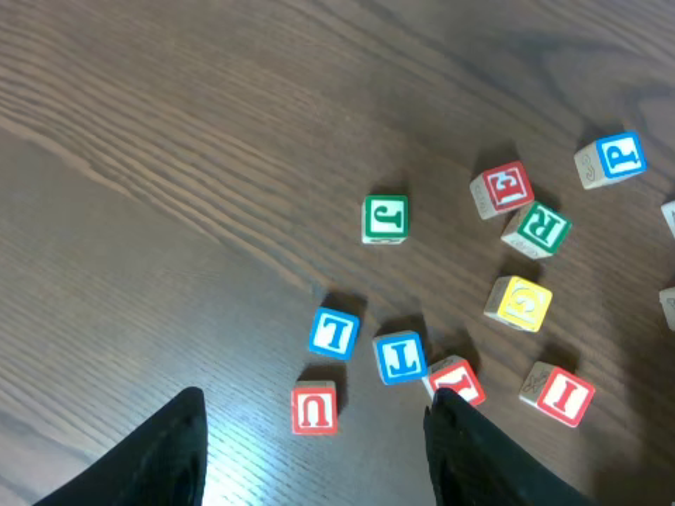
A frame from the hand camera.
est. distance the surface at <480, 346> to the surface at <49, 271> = 336mm
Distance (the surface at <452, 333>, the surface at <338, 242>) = 109mm
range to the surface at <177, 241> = 349mm
